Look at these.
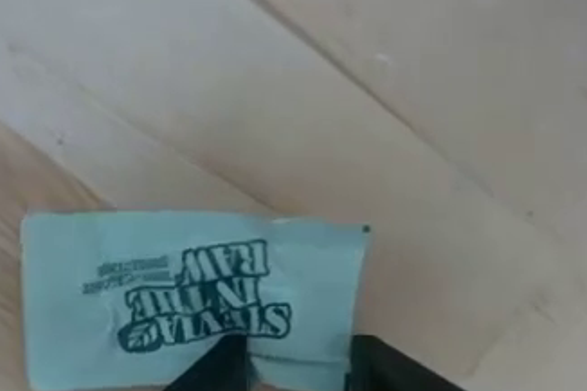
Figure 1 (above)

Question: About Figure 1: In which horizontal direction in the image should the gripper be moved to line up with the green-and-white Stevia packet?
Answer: left

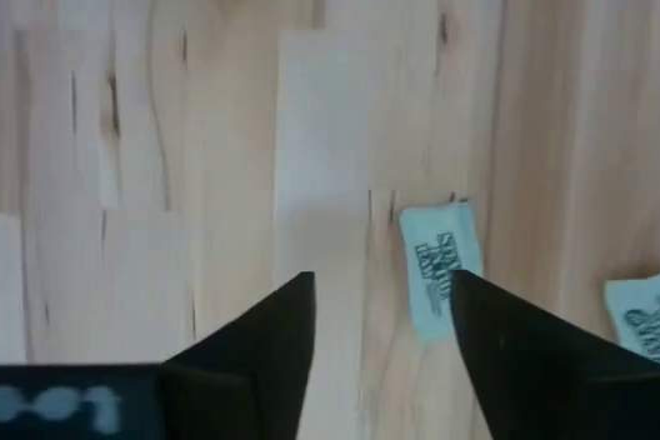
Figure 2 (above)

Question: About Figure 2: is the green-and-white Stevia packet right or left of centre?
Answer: right

